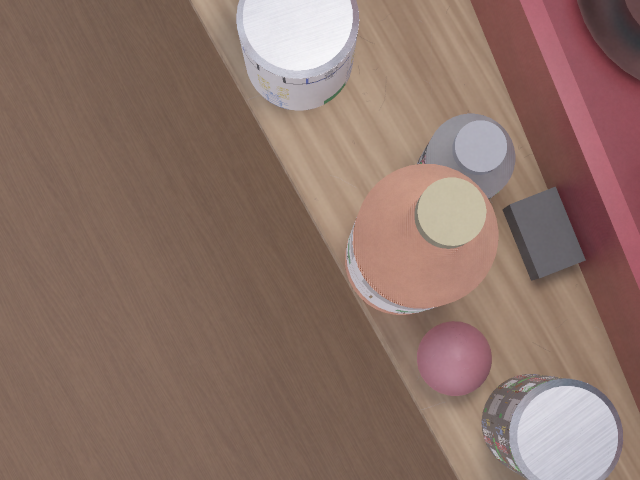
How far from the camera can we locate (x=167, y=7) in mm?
1617

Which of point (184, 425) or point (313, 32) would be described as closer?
point (313, 32)

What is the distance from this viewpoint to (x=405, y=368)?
0.83 meters

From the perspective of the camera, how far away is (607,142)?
2.759 ft

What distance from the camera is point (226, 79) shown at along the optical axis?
1.61 m

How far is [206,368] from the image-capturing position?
157.8 cm

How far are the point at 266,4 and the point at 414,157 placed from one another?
165 mm

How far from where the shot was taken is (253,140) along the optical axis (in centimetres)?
160.3

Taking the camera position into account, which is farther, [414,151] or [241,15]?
[414,151]

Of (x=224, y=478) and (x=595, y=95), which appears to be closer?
(x=595, y=95)

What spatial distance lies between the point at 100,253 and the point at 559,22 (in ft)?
2.89

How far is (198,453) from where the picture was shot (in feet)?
5.15

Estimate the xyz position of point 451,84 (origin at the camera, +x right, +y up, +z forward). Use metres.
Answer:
(0.090, 0.107, 0.846)

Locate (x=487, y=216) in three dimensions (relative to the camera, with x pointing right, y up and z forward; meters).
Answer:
(0.086, 0.012, 0.636)

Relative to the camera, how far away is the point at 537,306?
0.83 m

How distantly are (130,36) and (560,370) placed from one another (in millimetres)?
952

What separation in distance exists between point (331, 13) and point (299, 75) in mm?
42
